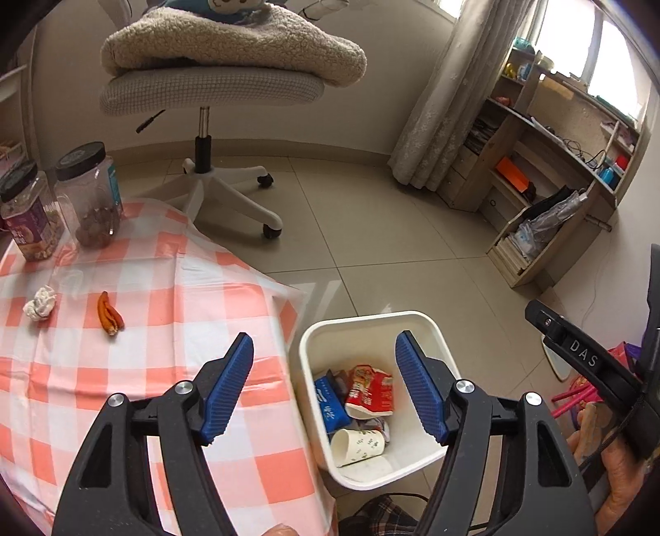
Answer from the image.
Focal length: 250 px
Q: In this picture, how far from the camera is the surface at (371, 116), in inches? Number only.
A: 45.8
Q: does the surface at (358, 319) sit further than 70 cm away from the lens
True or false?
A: False
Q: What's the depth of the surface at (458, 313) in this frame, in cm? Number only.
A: 80.5
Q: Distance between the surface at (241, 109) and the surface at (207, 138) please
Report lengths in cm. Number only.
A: 51.8
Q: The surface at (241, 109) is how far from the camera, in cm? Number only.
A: 96.2
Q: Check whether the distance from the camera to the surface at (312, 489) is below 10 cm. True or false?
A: False
